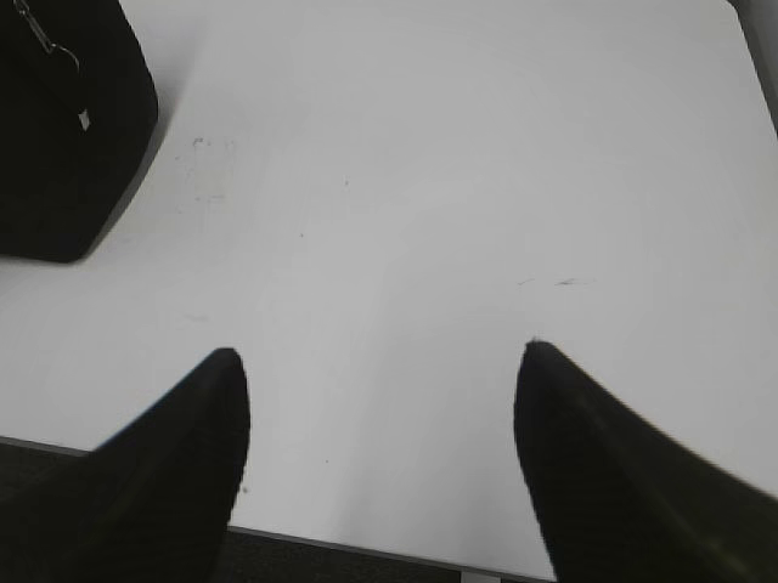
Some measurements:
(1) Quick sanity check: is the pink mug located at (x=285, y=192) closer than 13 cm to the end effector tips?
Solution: I don't see the pink mug anywhere in the frame.
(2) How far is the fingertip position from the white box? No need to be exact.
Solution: I don't see a white box.
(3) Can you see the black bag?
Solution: Yes.
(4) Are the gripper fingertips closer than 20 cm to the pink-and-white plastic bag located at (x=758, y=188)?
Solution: The camera can't see the pink-and-white plastic bag from here.
